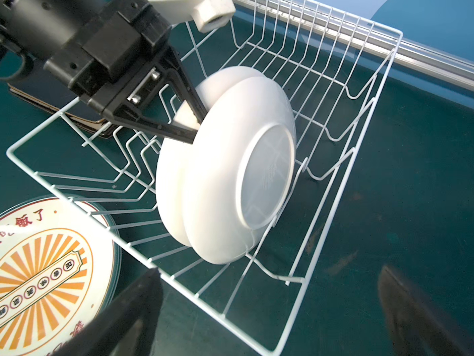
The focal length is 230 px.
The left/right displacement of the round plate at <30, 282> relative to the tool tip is 29.0cm to the left.
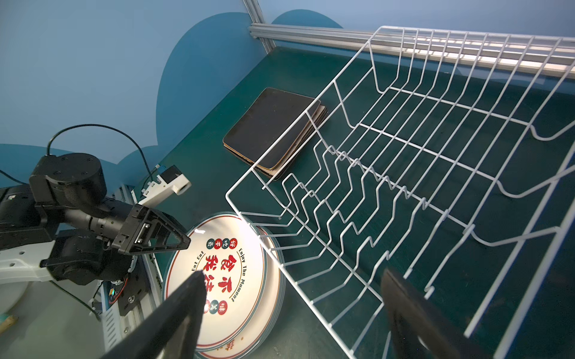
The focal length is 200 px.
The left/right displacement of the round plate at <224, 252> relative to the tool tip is 12.6cm to the left.
